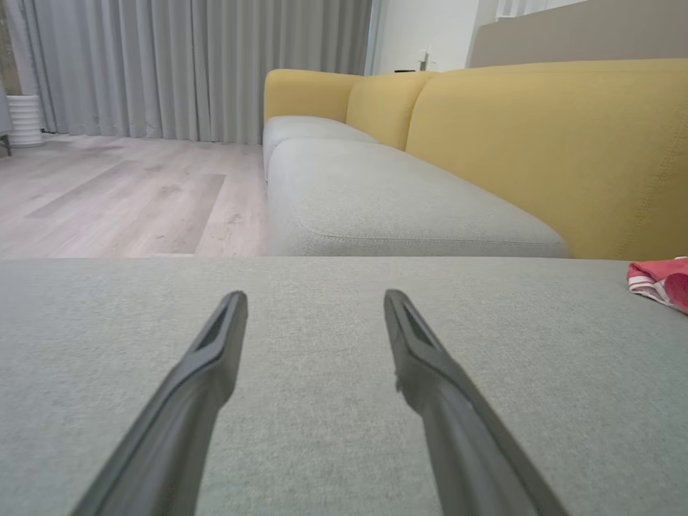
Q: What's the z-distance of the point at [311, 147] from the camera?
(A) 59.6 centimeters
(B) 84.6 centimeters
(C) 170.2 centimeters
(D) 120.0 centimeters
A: D
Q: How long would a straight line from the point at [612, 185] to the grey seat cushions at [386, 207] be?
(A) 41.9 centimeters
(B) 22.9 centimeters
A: A
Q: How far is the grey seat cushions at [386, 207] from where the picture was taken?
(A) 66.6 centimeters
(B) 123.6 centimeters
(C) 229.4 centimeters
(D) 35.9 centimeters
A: A
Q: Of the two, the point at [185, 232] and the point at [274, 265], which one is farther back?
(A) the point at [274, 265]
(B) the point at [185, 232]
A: B
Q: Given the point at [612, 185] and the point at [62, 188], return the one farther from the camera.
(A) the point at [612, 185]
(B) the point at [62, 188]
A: B
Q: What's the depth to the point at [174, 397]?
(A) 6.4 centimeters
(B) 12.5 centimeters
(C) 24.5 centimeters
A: A
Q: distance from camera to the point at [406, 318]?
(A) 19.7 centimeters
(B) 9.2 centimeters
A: B
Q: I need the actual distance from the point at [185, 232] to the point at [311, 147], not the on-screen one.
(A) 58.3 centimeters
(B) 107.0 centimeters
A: A
